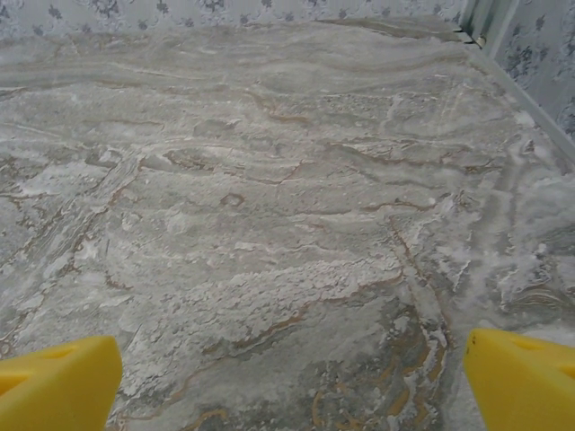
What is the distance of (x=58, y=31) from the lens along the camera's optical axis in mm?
393

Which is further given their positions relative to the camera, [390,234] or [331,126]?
[331,126]

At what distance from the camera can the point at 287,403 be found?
14.7 cm

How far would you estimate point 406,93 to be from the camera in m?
0.296

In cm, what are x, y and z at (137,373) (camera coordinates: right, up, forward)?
(-6.8, -7.1, 15.5)

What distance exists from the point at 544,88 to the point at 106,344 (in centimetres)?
44.0

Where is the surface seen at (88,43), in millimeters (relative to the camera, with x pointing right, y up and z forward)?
(-210, 181, 364)

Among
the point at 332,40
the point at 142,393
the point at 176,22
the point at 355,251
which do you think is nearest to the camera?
the point at 142,393

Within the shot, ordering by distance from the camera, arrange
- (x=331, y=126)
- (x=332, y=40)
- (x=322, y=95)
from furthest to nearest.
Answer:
(x=332, y=40)
(x=322, y=95)
(x=331, y=126)

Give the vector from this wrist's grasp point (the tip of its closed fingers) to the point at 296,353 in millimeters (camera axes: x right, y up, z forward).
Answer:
(3, -28, 67)

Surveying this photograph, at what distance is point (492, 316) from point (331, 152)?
0.142 meters

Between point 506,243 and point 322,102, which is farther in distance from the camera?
point 322,102

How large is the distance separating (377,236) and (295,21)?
0.301 m

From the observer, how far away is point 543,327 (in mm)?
166

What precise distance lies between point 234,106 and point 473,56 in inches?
9.41

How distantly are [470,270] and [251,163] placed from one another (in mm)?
150

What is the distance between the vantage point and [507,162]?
24.1 centimetres

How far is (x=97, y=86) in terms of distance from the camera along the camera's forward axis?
1.018 feet

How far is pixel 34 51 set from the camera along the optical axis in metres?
0.354

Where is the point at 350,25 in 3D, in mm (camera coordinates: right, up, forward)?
(69, 210, 385)

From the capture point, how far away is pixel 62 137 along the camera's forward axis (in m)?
0.264

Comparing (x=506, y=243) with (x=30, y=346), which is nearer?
(x=30, y=346)

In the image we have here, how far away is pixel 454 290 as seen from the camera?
179 millimetres

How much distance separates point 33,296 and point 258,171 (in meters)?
0.145

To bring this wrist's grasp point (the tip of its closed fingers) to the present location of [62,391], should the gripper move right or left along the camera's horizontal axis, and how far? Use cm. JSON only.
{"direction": "left", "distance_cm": 4.8}

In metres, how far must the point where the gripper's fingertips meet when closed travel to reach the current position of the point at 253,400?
0.071

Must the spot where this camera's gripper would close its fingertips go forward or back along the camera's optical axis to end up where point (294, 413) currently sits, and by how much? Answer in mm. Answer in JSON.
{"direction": "forward", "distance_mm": 51}
